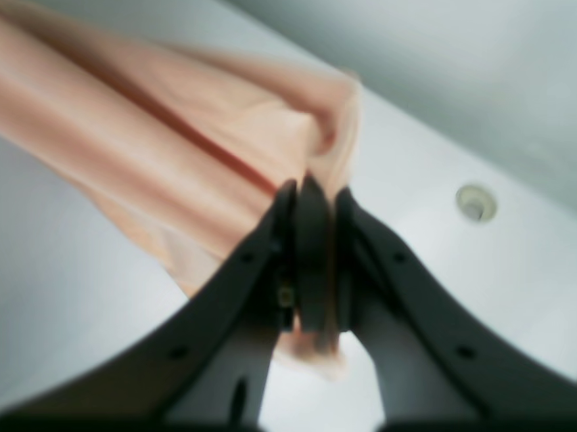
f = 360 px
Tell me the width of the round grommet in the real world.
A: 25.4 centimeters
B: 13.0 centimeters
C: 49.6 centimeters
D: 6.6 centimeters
D
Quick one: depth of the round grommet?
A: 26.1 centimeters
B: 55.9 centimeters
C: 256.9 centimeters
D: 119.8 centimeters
B
